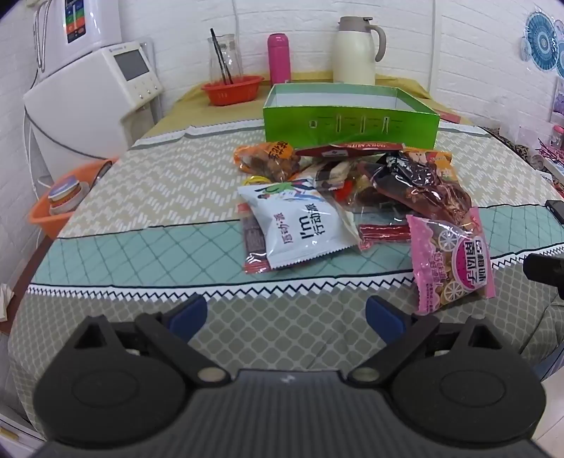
**How much is the distance from pixel column 466, row 162 to pixel column 140, row 192? I need it in inches. Roughly is fine. Leave out the unit.**
20

**For pixel column 466, row 162 and pixel column 350, row 205, which is farther from the camera?**
pixel column 466, row 162

**Give me the range from the camera to pixel column 86, row 275. I need it in inches. Roughly is fine. Leave out the unit.**
8

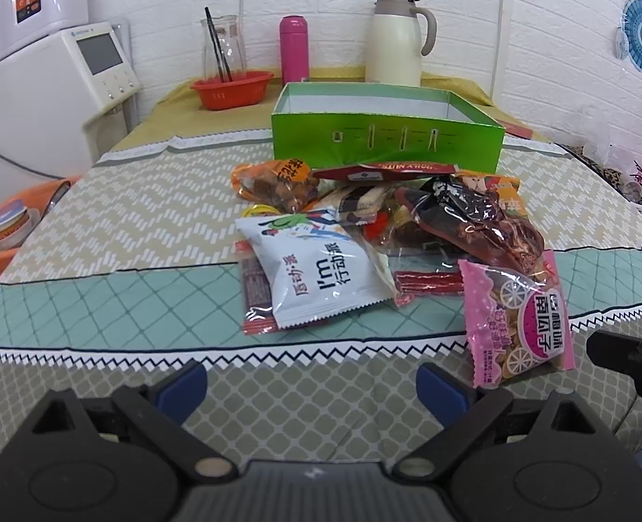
**How much is the distance from pixel column 459, row 479 to pixel column 55, row 210? I need it in inches. Roughly is fine. Leave out the unit.**
19

**For pixel column 238, row 375 and pixel column 459, row 479, which is farther from the camera?**
pixel column 238, row 375

**Give me the range from the camera to pixel column 301, row 353. I need it in inches. Roughly is fine. Leave out the unit.**
8

